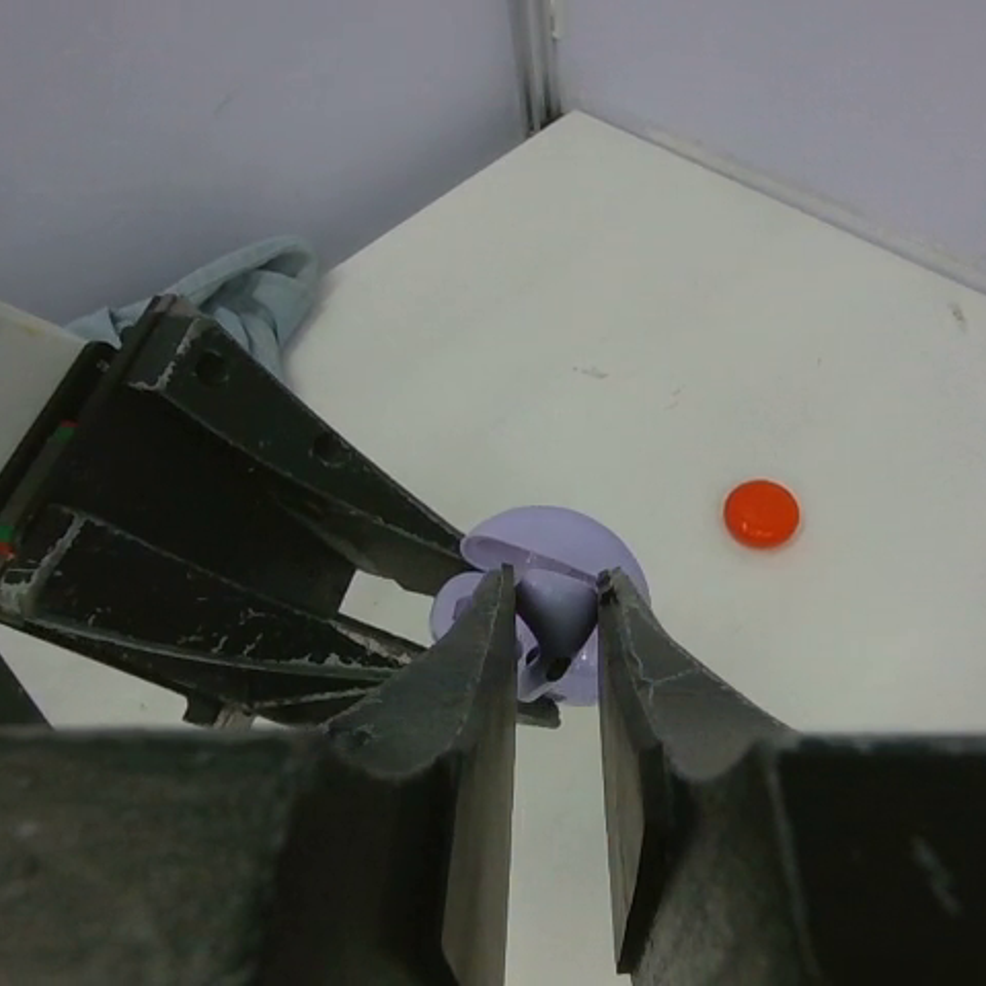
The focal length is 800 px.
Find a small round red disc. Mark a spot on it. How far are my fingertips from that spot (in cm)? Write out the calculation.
Where the fingertips would meet: at (560, 586), depth ≈ 14.9 cm
Small round red disc: at (761, 514), depth ≈ 52.2 cm
Ahead = object depth − fingertip depth = 52.2 − 14.9 = 37.3 cm
Right of the fingertips ≈ 12.6 cm
Down from the fingertips ≈ -0.5 cm
Straight-line distance = √(ahead² + right² + down²) = √(37.3² + 12.6² + (-0.5)²) = 39.4 cm
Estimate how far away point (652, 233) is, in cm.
71.2
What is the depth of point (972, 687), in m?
0.47
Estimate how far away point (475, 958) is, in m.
0.08
